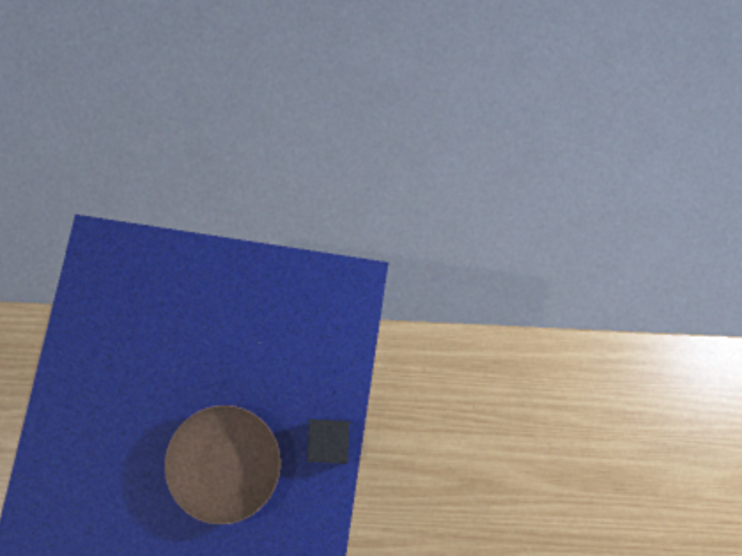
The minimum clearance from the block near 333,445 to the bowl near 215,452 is 2.5 cm.
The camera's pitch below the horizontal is 76 degrees.
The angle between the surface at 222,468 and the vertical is 90 degrees.
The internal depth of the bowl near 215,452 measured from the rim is 3.1 cm.
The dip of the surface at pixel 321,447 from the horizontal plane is 0 degrees.
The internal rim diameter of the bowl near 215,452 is 10.7 cm.
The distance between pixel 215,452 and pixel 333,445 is 12.1 cm.
